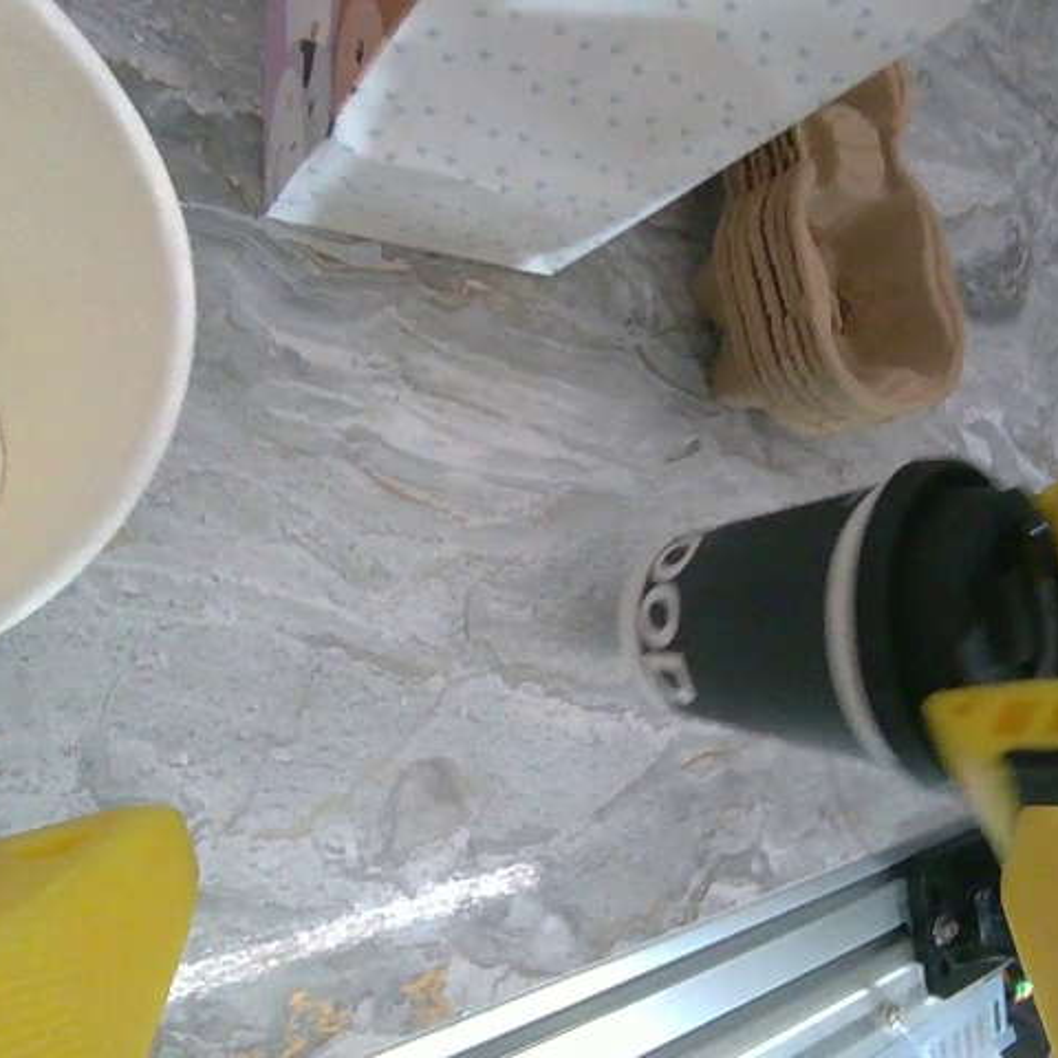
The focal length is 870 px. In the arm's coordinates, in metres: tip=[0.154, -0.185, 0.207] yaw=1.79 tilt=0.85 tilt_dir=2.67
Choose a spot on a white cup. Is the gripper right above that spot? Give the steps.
White cup: pixel (29, 241)
Spot straight below the gripper: (199, 742)
Error right in the image ≈ -0.057 m
Error up in the image ≈ 0.079 m
Image right, in the arm's axes = (cos(yaw), sin(yaw)) = (cos(1.79), sin(1.79)) = (-0.217, 0.976)
Image up, in the arm's axes = (-sin(yaw), cos(yaw)) = (-0.976, -0.217)
Move = error right * image right + error up * image up = -0.057 * (-0.217, 0.976) + 0.079 * (-0.976, -0.217) = (-0.065, -0.073) m
New position = tip + move = (0.154, -0.185) + (-0.065, -0.073) = (0.089, -0.258) m
Length of the move = sqrt((-0.065)^2 + (-0.073)^2) = 0.098 m
Lined up (within 0.02 m)? 0.098 >= 0.02, so no
